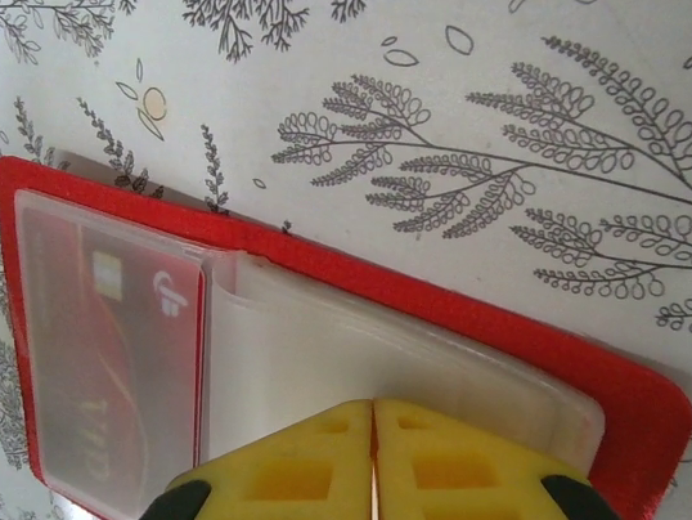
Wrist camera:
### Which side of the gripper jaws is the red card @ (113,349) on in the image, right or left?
left

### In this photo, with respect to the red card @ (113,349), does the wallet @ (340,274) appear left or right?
right

